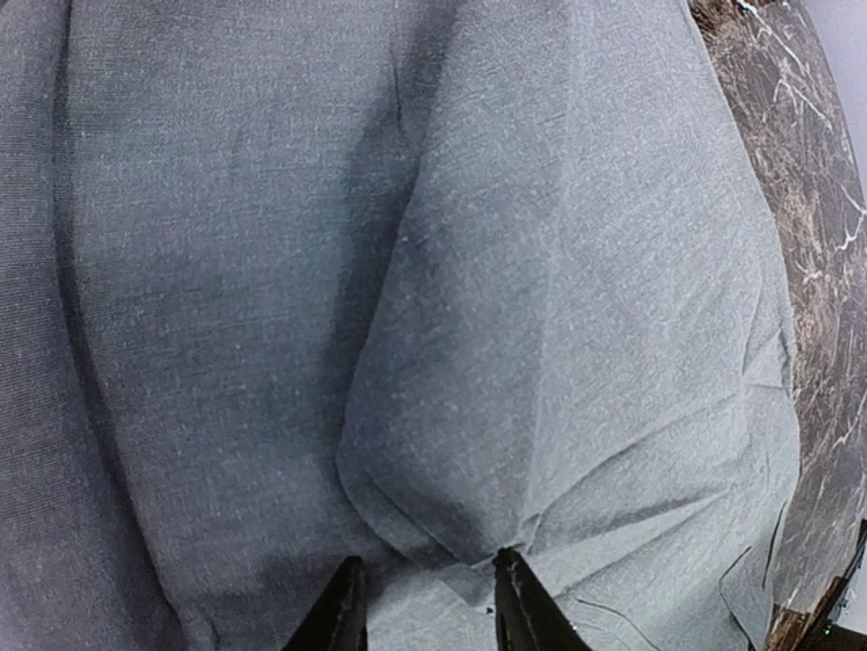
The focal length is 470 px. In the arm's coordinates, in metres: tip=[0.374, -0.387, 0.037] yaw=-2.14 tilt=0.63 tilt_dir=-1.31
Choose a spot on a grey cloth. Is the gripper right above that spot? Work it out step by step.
Grey cloth: pixel (542, 339)
Going straight down, the gripper lands at: (414, 557)
Offset right in the image ≈ 0.034 m
Offset up in the image ≈ 0.051 m
Image right, in the arm's axes = (cos(yaw), sin(yaw)) = (cos(-2.14), sin(-2.14)) = (-0.539, -0.842)
Image up, in the arm's axes = (-sin(yaw), cos(yaw)) = (0.842, -0.539)
Move = offset right × image right + offset up × image up = 0.034 × (-0.539, -0.842) + 0.051 × (0.842, -0.539) = (0.025, -0.056) m
Target = tip + move = (0.374, -0.387) + (0.025, -0.056) = (0.399, -0.443) m
Length of the move = √(0.025² + (-0.056)²) = 0.061 m
Lined up (within 0.02 m)? 0.061 ≥ 0.02, so no
